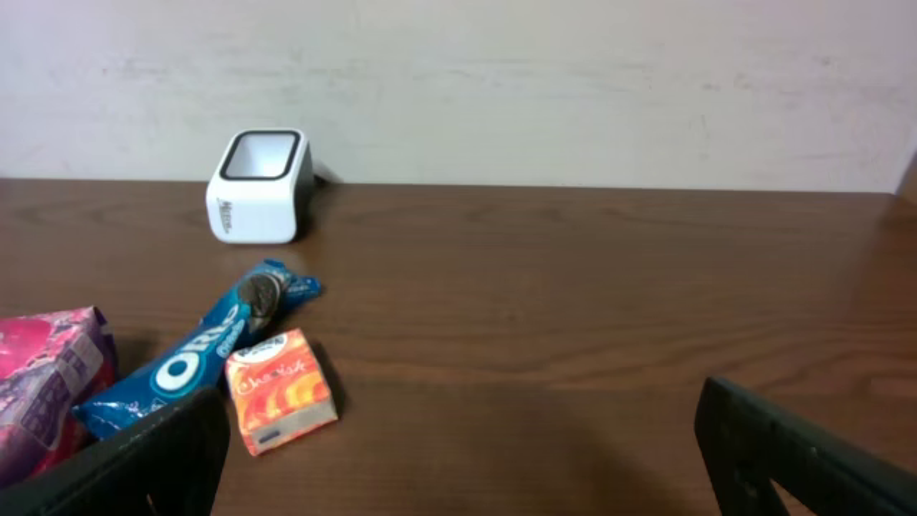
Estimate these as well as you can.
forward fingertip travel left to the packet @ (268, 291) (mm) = 239
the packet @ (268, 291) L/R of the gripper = left
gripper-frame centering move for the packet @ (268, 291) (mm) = left 144, down 101
